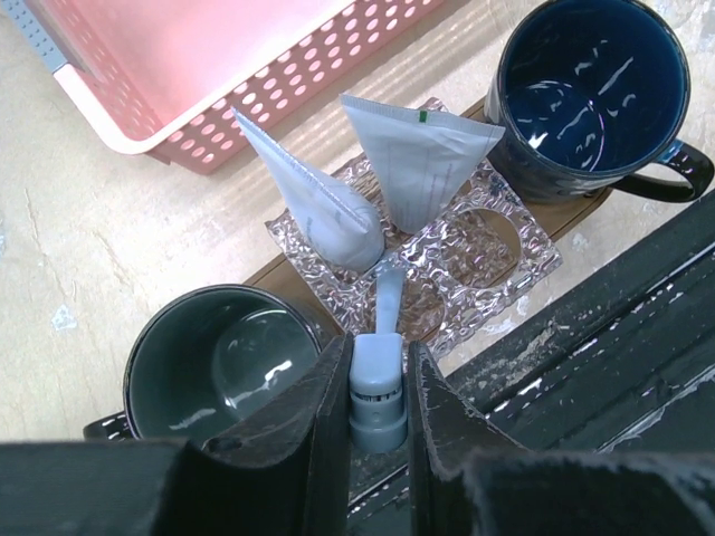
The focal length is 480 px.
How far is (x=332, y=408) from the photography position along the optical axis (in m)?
0.09

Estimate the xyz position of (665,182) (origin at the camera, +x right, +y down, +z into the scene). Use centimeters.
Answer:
(16.0, -4.4, 23.4)

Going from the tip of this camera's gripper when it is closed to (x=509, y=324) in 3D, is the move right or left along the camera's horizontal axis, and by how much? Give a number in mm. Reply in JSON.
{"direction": "right", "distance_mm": 95}

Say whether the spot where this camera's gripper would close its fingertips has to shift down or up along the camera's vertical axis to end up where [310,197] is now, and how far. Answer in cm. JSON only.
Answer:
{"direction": "up", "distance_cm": 4.6}

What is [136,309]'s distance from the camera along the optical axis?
344 mm

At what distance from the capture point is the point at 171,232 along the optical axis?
0.35 meters

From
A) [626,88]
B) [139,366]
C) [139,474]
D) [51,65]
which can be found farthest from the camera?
[51,65]

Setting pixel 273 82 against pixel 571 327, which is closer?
pixel 273 82

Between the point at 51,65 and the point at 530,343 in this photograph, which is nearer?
the point at 51,65

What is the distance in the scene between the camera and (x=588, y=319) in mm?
311

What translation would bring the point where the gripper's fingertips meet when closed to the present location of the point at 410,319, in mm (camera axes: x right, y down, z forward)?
(16, -1, 71)

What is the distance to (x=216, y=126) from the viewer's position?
0.29 m

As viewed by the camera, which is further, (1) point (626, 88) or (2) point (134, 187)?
(2) point (134, 187)

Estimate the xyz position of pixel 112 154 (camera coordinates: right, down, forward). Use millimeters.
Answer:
(-170, -79, 355)

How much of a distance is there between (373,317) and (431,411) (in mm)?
131

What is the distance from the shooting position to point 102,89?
11.24 inches

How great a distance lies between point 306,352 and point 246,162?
0.14 metres

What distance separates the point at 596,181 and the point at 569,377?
0.15 meters

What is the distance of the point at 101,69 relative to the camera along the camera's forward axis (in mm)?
309

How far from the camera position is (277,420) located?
8.6 cm

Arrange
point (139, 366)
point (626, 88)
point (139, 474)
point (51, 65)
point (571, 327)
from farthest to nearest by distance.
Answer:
point (571, 327), point (51, 65), point (626, 88), point (139, 366), point (139, 474)

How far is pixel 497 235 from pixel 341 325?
83 millimetres

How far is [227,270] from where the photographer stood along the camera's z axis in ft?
1.11

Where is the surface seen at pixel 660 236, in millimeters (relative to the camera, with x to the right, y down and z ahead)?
(208, -22, 309)

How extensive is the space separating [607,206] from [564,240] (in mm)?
38

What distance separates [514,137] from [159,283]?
0.831 feet

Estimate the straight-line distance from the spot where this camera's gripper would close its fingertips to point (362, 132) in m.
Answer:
0.07
